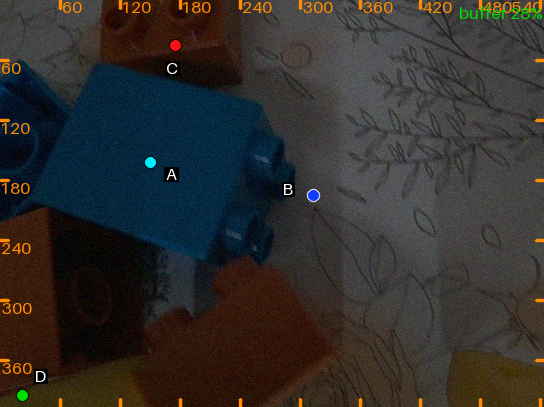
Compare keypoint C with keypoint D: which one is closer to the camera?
Keypoint D.
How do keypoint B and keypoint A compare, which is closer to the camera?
Keypoint A.
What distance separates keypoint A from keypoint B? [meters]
0.042 m.
